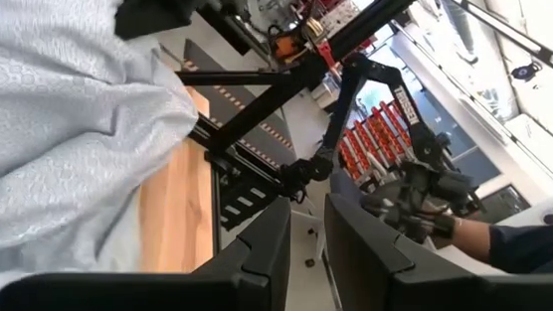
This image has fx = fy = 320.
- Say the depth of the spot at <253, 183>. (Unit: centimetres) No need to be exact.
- approximately 78 centimeters
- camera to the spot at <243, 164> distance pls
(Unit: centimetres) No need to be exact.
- approximately 74 centimeters
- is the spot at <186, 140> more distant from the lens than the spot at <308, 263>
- no
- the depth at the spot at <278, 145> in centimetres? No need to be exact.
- approximately 310 centimeters
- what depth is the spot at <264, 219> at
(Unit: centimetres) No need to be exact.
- approximately 8 centimeters
